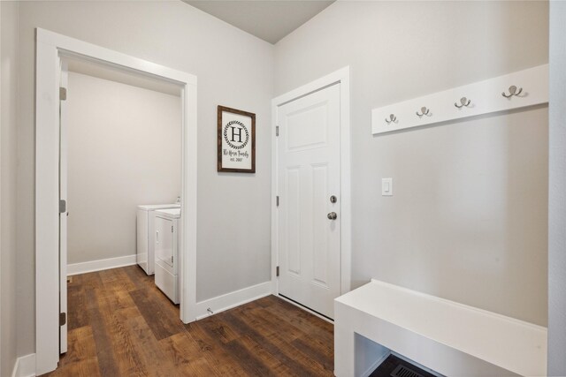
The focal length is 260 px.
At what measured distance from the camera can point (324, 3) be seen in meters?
2.10

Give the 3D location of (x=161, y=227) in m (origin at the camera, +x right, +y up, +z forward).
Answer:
(-1.32, -0.42, 2.78)

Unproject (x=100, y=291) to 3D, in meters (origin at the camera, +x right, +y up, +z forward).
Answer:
(-1.94, -1.10, 2.71)

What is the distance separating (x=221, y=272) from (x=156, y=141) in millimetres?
2605

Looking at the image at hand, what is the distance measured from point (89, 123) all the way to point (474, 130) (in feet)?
13.7

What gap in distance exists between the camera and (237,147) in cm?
242

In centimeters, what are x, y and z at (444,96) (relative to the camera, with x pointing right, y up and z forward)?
(93, 53, 147)

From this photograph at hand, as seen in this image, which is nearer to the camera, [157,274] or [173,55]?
[173,55]

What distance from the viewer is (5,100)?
1257 millimetres

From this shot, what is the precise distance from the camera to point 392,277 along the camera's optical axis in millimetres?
1709

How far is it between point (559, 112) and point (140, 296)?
3222mm

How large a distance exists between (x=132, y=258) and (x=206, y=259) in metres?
2.14

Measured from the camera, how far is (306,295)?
233cm

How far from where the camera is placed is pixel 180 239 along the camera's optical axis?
2.20 metres

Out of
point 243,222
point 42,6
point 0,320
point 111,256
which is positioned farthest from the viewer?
point 111,256

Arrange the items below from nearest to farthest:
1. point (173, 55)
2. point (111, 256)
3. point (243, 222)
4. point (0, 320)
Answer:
point (0, 320) → point (173, 55) → point (243, 222) → point (111, 256)

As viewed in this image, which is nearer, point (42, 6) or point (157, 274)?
point (42, 6)

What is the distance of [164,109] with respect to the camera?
13.2 ft

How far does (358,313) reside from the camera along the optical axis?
1.36 meters

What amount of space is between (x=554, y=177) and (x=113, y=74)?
4.27m

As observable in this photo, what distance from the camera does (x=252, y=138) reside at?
8.29ft

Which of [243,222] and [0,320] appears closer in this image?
[0,320]

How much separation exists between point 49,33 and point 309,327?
2662mm
